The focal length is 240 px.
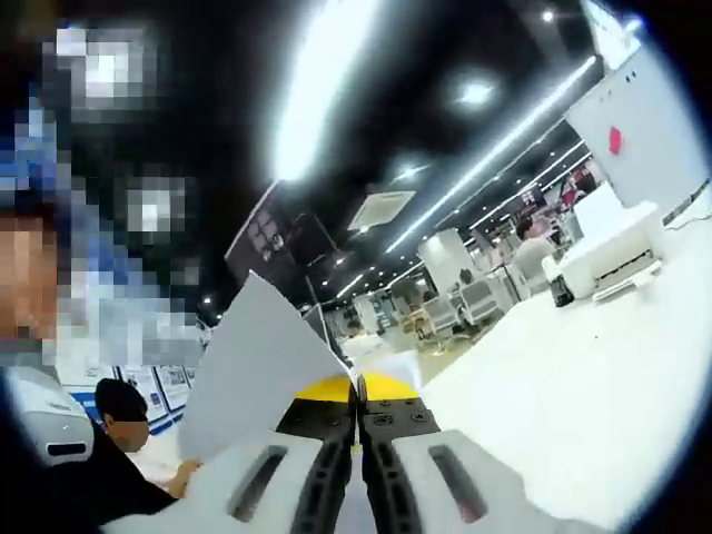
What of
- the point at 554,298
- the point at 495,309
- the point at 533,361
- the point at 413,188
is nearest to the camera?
the point at 533,361

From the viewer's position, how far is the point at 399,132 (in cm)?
248.7

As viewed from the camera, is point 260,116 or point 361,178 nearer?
point 260,116

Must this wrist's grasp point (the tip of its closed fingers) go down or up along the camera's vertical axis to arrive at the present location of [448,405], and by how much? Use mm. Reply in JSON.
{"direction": "down", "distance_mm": 261}

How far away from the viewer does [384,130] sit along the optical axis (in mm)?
2382

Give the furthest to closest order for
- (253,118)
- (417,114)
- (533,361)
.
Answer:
(417,114) > (253,118) > (533,361)

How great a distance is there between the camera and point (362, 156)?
2654 millimetres

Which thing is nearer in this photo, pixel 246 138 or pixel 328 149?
pixel 246 138

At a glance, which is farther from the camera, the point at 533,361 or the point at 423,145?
the point at 423,145

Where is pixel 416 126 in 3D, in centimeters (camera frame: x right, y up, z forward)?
(74.7, 180.3, 246.7)

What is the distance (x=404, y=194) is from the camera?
10.809ft

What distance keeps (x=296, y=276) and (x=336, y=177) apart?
2.341 metres

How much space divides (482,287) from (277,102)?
3147 millimetres

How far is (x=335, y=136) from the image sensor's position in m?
2.231

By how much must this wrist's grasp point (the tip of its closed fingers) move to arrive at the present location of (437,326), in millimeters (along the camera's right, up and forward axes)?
(1279, -845, 3387)

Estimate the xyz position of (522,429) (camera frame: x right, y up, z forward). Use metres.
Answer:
(0.251, -0.243, 0.224)

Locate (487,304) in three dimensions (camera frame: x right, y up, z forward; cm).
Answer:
(173.9, -45.3, 274.8)

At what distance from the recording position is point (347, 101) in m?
1.867

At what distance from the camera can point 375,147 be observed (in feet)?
8.507

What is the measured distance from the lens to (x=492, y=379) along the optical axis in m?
0.452

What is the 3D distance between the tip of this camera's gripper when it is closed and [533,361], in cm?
51.1

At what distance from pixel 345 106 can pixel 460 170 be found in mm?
2623

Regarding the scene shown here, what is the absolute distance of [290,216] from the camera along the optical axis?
78.0 cm

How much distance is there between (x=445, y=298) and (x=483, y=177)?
2883 millimetres

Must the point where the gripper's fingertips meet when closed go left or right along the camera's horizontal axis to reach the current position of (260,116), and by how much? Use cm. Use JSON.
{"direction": "left", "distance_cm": 86.9}

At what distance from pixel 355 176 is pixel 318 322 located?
8.545 ft

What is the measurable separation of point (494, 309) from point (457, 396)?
275.5 centimetres
